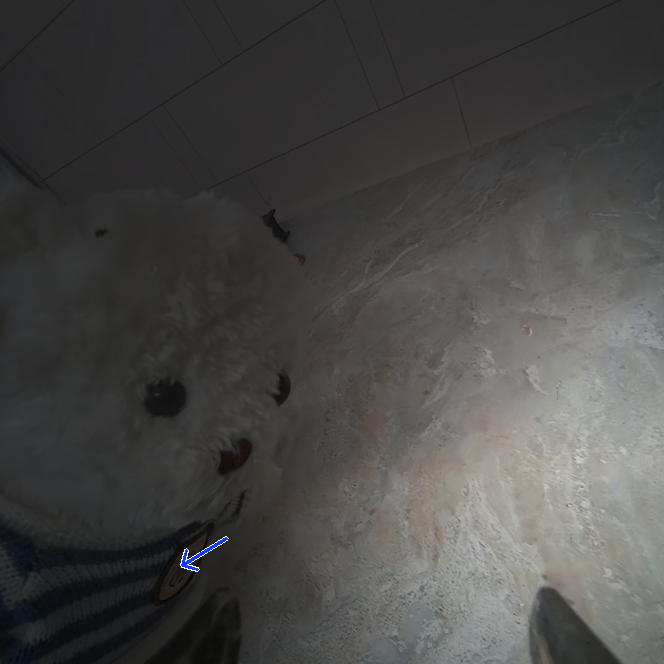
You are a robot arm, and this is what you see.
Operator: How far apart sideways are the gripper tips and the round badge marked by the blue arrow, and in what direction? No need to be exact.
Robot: Left: 81 mm.
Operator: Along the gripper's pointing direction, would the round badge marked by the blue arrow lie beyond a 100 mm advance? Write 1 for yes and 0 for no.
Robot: 0
